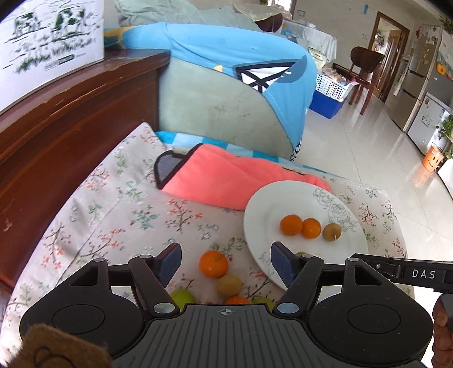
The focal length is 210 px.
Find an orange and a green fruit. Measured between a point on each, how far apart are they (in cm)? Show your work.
Orange: at (213, 263), depth ~ 22.3 cm
Green fruit: at (183, 297), depth ~ 19.1 cm
Difference in the image plane ~ 3.9 cm
Depth difference = 22.3 - 19.1 = 3.2 cm
Straight-line distance = sqrt(difference in the image plane**2 + depth difference**2) = sqrt(3.9**2 + 3.2**2) = 5.0 cm
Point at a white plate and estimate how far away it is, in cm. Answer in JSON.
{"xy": [279, 199], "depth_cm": 32.6}
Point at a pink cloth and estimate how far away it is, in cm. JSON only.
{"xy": [203, 180], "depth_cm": 30.8}
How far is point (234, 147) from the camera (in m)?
0.448
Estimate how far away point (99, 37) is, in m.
0.224
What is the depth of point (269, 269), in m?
0.235
